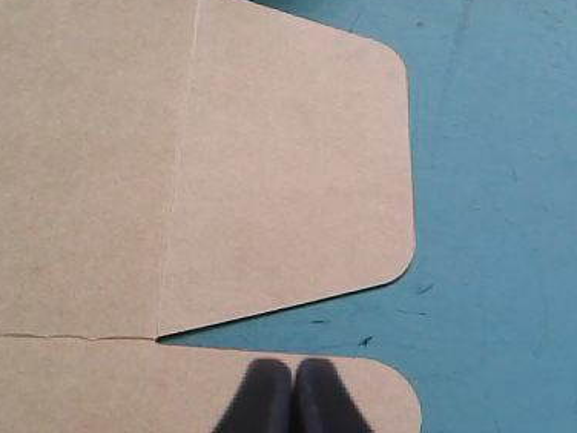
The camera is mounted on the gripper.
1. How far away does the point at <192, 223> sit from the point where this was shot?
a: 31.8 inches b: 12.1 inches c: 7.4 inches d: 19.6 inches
b
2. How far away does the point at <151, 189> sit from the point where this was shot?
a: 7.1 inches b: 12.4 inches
b
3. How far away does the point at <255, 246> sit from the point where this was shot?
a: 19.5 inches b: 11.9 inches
b
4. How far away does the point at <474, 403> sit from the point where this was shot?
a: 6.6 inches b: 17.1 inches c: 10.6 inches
c
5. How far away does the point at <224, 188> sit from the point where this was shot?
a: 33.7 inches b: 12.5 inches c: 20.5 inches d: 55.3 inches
b
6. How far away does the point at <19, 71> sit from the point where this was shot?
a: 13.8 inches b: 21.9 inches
a
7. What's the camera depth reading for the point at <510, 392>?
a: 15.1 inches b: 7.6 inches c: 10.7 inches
c
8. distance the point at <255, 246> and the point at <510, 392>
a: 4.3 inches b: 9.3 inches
a
